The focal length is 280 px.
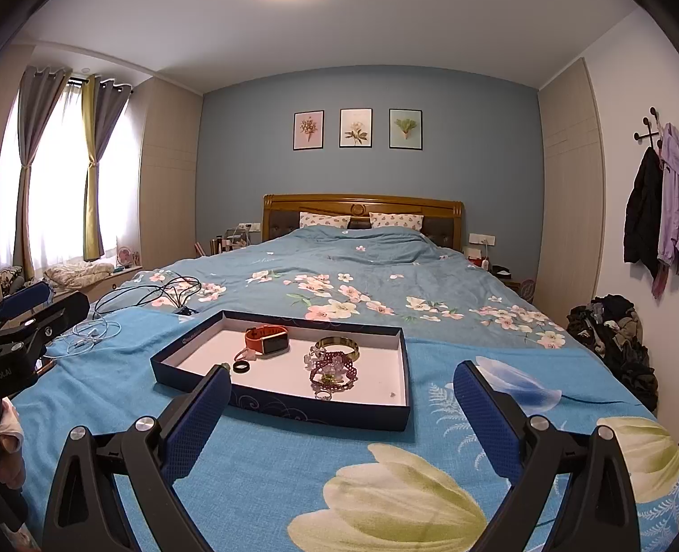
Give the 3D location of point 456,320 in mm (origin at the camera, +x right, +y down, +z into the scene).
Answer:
(335, 126, 732)

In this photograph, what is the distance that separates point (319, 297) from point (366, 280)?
38.4 cm

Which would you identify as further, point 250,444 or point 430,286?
point 430,286

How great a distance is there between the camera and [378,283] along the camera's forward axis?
3.605 ft

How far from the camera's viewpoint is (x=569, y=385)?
0.843 ft

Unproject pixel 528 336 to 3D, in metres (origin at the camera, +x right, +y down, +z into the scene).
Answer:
(0.520, 0.159, 0.614)

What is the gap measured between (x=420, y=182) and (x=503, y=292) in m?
1.517

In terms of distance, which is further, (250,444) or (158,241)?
(158,241)

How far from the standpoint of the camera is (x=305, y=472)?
7.05 inches

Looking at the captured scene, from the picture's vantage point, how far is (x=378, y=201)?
2.305 metres

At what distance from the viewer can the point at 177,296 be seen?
35.21 inches

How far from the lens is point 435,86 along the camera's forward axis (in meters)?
2.017

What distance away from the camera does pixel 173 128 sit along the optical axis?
2.183 meters

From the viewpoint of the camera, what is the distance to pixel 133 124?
5.967 ft

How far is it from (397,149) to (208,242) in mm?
2195

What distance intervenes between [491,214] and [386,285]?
5.651 feet

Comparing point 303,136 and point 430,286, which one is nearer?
point 430,286

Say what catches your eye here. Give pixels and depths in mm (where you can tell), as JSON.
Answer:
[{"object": "purple beaded bracelet", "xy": [333, 369]}, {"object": "shallow navy tray", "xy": [294, 410], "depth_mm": 239}, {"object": "small silver ring", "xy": [323, 395]}, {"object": "black ring", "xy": [242, 367]}, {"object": "gold bangle", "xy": [336, 341]}, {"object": "orange smartwatch", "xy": [267, 338], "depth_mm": 362}]
